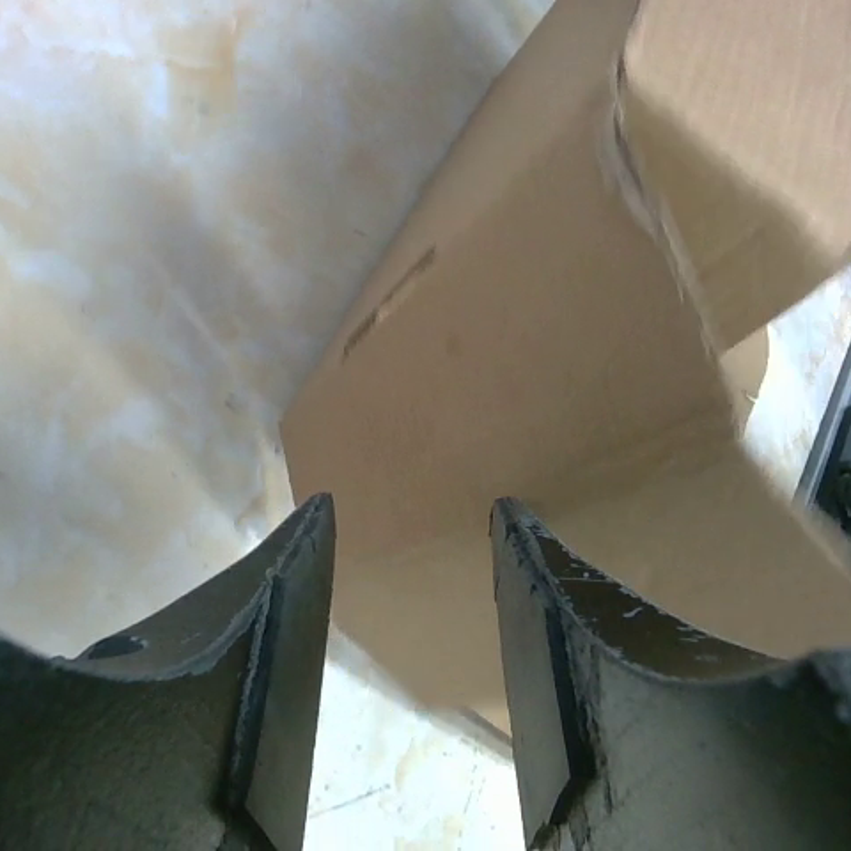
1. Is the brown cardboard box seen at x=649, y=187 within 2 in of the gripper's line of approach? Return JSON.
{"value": false}
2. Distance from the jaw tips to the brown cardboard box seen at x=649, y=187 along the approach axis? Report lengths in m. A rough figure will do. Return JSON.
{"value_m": 0.03}
